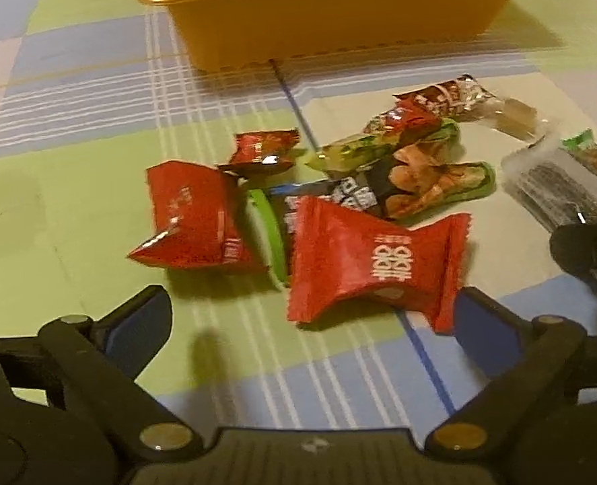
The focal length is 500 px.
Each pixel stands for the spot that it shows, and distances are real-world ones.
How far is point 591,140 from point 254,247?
190 mm

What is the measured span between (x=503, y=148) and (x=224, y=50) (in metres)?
0.167

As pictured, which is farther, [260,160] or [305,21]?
[305,21]

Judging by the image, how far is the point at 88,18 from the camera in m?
0.335

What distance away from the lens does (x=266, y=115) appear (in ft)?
0.874

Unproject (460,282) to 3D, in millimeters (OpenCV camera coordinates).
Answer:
(66, 18, 198)

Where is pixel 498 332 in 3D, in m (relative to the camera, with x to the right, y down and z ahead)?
(0.047, 0.023, 0.113)

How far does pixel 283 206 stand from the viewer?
20.0cm

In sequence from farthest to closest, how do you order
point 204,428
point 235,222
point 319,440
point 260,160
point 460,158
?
point 460,158
point 260,160
point 235,222
point 204,428
point 319,440

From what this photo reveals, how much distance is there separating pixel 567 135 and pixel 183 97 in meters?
0.225

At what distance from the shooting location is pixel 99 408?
0.070 meters

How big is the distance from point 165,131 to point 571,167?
0.203 metres

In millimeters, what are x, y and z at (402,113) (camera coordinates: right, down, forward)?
(50, -62, 235)

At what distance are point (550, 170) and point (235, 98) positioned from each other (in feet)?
0.567

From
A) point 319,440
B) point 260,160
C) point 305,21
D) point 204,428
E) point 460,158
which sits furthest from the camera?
point 305,21

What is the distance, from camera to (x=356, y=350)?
18.0 centimetres

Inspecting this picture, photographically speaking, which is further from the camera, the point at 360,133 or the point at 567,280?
the point at 360,133

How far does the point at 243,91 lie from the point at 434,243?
15.6cm

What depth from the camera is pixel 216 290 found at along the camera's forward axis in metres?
0.195

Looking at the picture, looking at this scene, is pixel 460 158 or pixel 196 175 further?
pixel 460 158

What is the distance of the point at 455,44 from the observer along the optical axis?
317mm

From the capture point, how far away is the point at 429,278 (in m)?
0.176

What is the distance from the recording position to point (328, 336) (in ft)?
0.602
